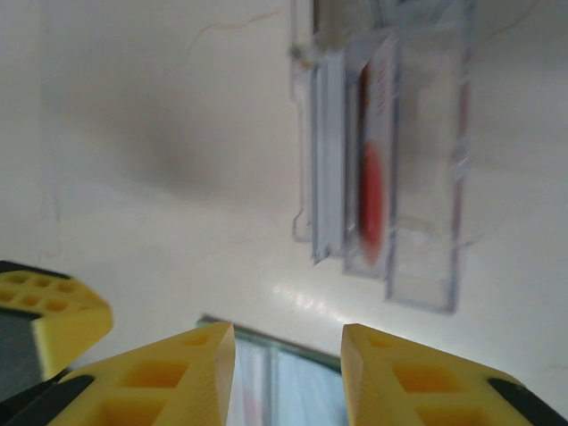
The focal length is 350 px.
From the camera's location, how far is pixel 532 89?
0.568 ft

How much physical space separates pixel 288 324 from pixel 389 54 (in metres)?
0.203

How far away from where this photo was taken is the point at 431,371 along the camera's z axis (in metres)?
0.070

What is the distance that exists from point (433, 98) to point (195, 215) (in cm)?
20.2

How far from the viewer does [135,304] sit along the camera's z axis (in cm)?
36.2

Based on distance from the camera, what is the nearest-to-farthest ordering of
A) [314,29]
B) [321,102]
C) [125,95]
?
1. [321,102]
2. [314,29]
3. [125,95]

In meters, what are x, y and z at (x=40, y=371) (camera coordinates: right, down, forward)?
(-0.122, 0.080, 0.174)

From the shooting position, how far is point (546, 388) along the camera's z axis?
0.617 feet

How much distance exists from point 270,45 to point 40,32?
0.302 metres

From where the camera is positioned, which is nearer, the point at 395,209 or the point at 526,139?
the point at 526,139

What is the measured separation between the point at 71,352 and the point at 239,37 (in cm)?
22.8

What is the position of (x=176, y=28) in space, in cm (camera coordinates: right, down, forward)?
(-8.8, -15.1, 28.4)

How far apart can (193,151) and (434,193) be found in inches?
7.47

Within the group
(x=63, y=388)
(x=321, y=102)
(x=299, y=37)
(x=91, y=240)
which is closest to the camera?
(x=63, y=388)

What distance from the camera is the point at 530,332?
7.40 inches

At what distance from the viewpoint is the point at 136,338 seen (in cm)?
36.9

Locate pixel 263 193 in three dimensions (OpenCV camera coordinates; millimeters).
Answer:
(-15, -15, 262)

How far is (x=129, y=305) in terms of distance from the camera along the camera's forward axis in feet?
1.203

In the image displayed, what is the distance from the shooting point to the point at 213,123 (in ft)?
0.912

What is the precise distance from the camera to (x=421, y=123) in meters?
0.201

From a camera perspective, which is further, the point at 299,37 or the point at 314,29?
the point at 299,37

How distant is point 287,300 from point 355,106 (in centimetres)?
16.5

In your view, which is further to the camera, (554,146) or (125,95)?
(125,95)
